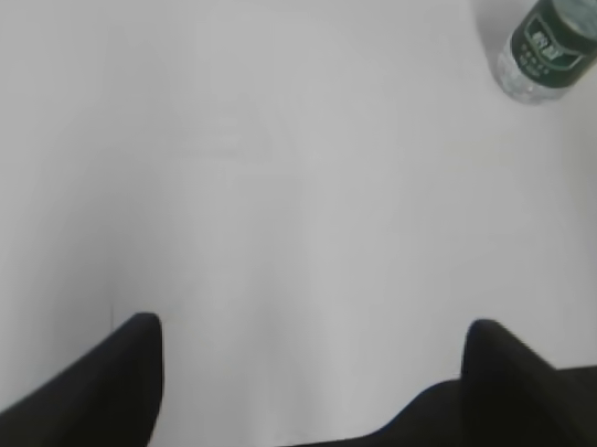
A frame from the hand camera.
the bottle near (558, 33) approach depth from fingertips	253 mm
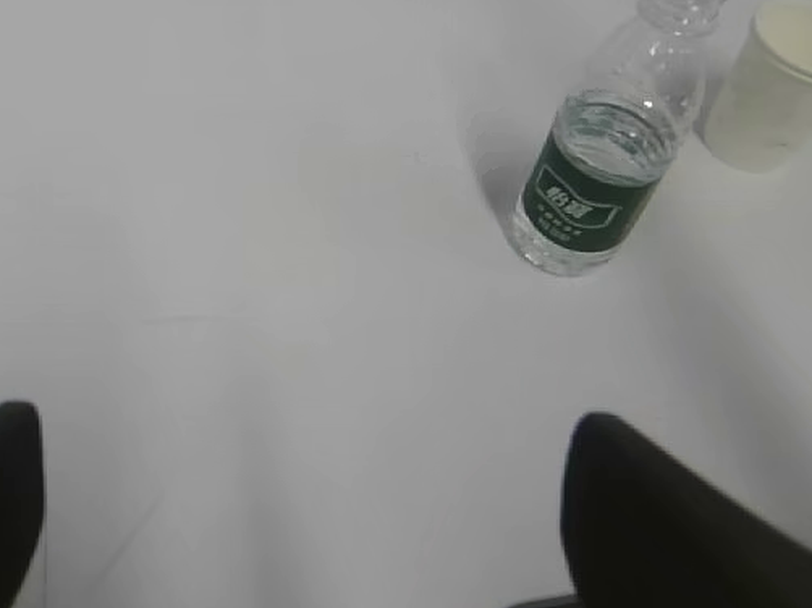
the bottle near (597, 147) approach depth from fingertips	262 mm
